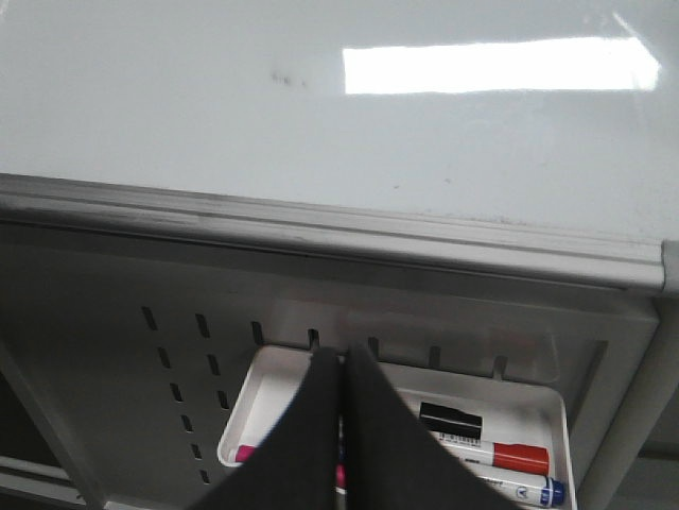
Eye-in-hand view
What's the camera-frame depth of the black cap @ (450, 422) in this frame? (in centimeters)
32.6 centimeters

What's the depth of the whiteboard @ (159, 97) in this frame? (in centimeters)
25.2 centimeters

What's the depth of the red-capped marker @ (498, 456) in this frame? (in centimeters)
30.8 centimeters

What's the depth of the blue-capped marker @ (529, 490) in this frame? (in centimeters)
29.5 centimeters

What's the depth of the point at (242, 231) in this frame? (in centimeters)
23.1 centimeters

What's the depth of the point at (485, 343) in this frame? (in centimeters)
32.1 centimeters

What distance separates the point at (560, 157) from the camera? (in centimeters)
21.9 centimeters

